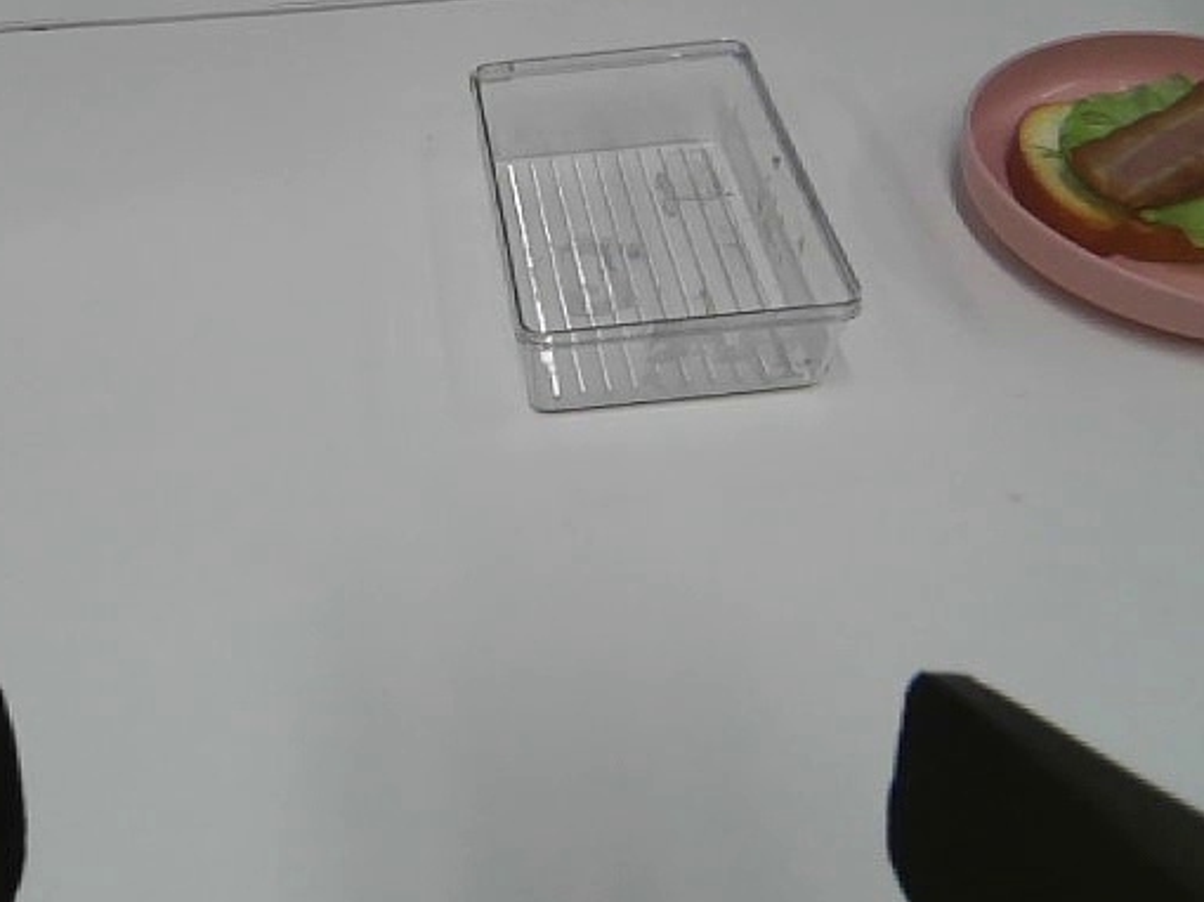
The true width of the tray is 14.0 centimetres.
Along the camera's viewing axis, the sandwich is 50.7 centimetres out.
